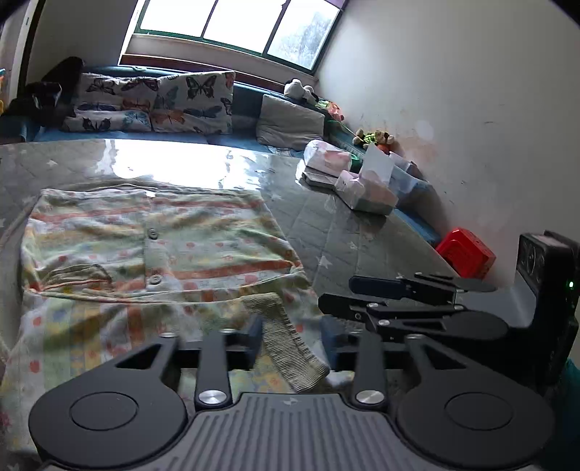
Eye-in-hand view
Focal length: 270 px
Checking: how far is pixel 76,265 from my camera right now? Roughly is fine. The depth is 20 centimeters.
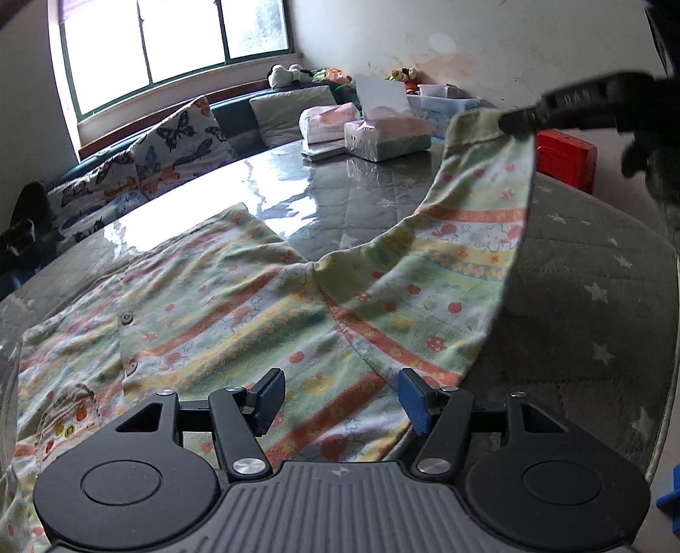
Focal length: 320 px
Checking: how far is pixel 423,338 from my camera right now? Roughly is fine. The depth is 20 centimeters.
